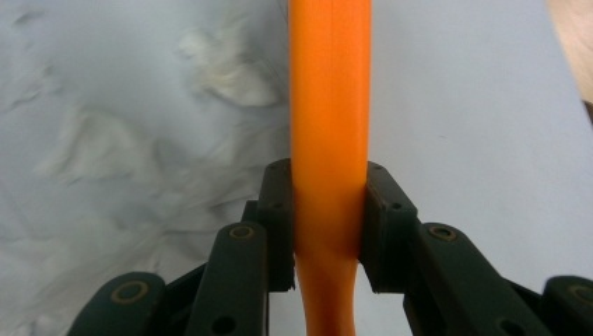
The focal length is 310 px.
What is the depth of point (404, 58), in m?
0.162
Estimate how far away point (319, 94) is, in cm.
8.0
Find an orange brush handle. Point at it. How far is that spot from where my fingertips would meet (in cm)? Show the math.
Where the fingertips would meet: at (320, 185), depth ≈ 11.2 cm
Orange brush handle: at (330, 23), depth ≈ 7.6 cm
Ahead = object depth - fingertip depth = 7.6 - 11.2 = -3.6 cm
Right of the fingertips ≈ 0.0 cm
Down from the fingertips ≈ -4.3 cm
Distance = sqrt(ahead^2 + right^2 + down^2) = sqrt((-3.6)^2 + 0.0^2 + (-4.3)^2) = 5.6 cm
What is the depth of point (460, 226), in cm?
17.5
